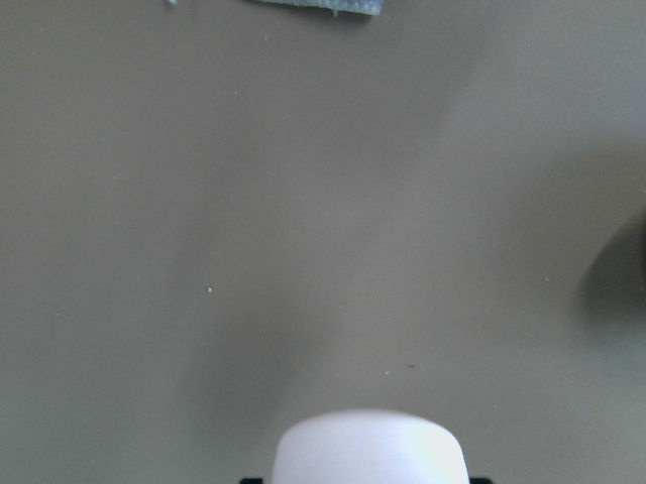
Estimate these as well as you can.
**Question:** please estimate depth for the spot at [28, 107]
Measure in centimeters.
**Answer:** Roughly 25.6 cm

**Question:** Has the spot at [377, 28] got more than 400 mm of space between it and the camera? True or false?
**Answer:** False

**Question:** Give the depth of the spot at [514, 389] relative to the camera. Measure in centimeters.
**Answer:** Roughly 31.7 cm

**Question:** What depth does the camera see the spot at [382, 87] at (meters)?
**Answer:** Roughly 0.246 m

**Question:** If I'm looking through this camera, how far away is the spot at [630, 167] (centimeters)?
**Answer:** Roughly 25.8 cm

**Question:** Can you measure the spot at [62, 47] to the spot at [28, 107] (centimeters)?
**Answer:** Roughly 3.9 cm

